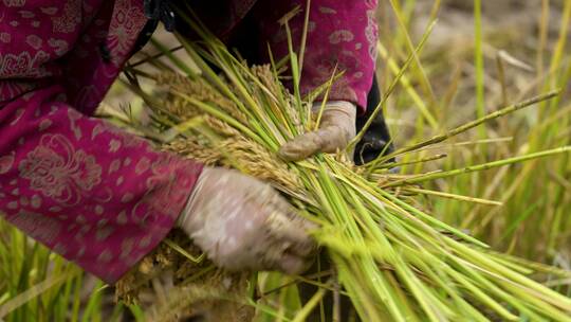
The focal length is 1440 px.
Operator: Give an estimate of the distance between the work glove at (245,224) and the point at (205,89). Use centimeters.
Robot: The actual distance between the work glove at (245,224) and the point at (205,89) is close to 24 centimetres.
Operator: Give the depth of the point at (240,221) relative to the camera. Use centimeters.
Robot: The distance from the camera to the point at (240,221) is 140 centimetres.
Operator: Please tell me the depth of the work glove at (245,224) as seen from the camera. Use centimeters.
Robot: The camera is separated from the work glove at (245,224) by 140 centimetres.
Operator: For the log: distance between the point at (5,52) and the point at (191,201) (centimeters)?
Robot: The point at (5,52) and the point at (191,201) are 23 centimetres apart.
